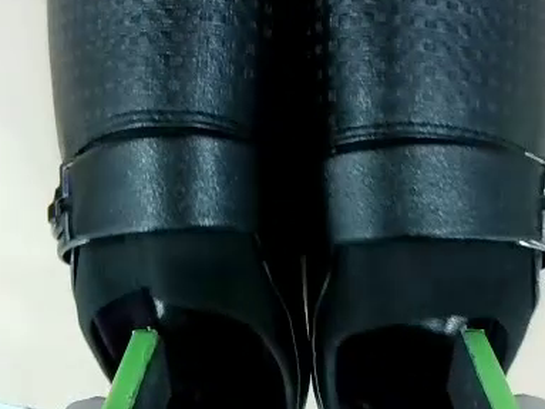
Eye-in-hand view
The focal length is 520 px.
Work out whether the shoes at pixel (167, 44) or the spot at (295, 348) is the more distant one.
the spot at (295, 348)

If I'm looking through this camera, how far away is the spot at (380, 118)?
approximately 110 millimeters

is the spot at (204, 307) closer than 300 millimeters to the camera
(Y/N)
Y

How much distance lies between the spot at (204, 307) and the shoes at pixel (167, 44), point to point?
approximately 62 millimeters

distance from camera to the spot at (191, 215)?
approximately 116 millimeters

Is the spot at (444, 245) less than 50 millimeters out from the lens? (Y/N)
N

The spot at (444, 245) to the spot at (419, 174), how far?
approximately 17 millimeters

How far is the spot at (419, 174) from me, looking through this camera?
approximately 108 millimeters

